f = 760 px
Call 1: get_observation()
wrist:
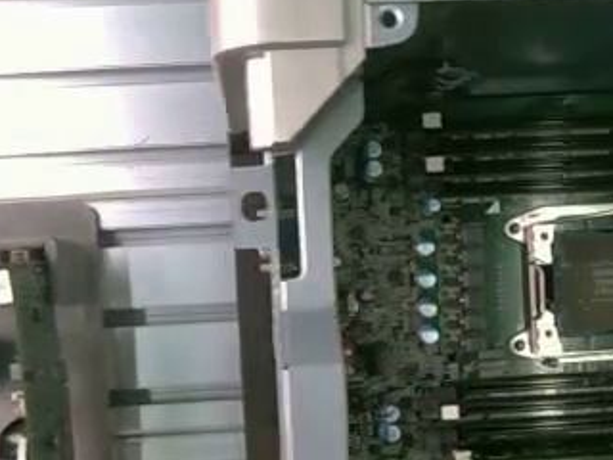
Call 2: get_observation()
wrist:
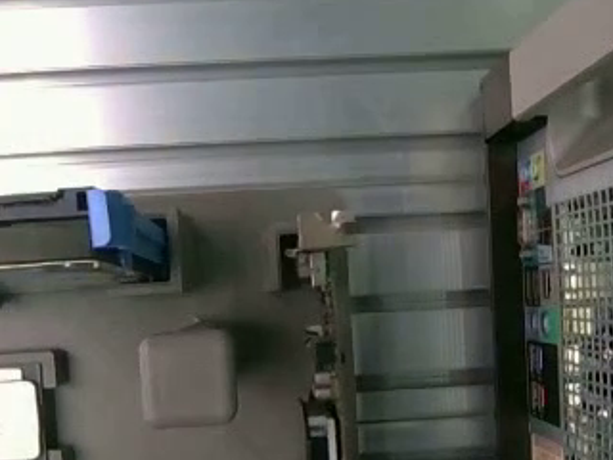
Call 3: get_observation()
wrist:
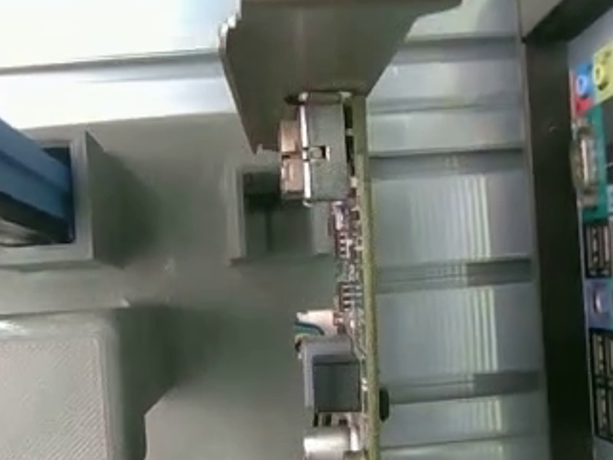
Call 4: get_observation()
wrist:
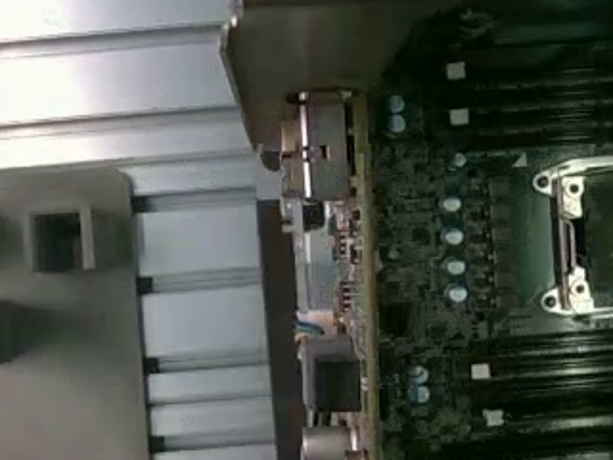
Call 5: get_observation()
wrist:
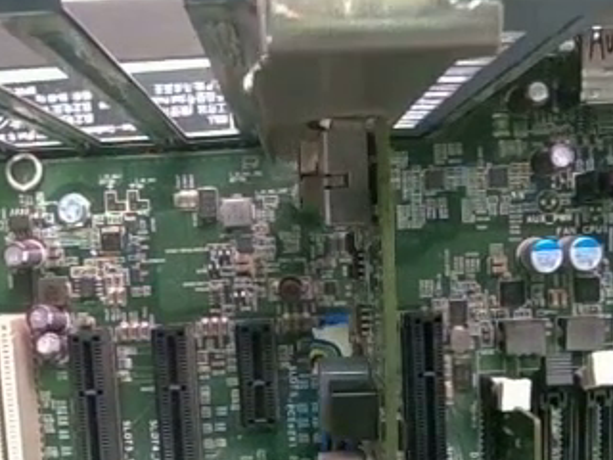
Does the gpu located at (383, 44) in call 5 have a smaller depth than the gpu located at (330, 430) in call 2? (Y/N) Y
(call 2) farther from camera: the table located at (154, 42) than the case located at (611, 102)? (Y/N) Y
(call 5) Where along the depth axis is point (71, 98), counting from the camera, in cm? 12.8cm
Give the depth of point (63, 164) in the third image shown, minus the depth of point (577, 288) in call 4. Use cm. -12.8cm
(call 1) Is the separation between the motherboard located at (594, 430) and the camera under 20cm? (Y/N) N
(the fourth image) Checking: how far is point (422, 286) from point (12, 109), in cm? 21.7cm
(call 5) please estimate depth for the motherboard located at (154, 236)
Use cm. 18.7cm
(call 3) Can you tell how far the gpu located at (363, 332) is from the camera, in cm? 11.6cm
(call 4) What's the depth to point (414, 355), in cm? 35.3cm
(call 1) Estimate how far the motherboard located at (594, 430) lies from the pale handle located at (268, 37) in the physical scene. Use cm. 25.4cm
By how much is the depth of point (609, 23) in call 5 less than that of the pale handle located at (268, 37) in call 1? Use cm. 4.4cm
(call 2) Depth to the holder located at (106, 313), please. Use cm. 36.6cm
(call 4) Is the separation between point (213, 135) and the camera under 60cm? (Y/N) Y
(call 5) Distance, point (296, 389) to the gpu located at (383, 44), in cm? 11.9cm
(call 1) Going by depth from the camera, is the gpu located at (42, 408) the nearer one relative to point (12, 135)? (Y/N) Y
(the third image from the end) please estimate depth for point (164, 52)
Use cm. 27.1cm
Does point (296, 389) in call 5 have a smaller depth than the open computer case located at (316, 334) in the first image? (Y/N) Y
